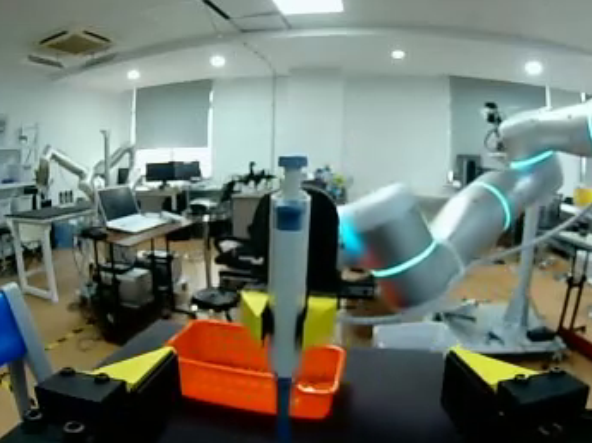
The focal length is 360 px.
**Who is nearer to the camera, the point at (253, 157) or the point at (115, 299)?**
Comparing the point at (253, 157) and the point at (115, 299), the smaller distance from the camera belongs to the point at (115, 299).

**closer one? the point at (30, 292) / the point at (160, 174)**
Looking at the point at (30, 292) and the point at (160, 174), what sits nearer the lens is the point at (30, 292).

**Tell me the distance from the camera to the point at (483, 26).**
Looking through the camera, the point at (483, 26) is about 2.97m away.

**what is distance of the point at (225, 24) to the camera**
The z-distance from the camera to the point at (225, 24) is 3.44m.

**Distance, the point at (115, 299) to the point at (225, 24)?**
Between the point at (115, 299) and the point at (225, 24), the distance is 2.93m.

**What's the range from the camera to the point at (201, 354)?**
Relative to the camera, the point at (201, 354) sits at a depth of 0.68m.

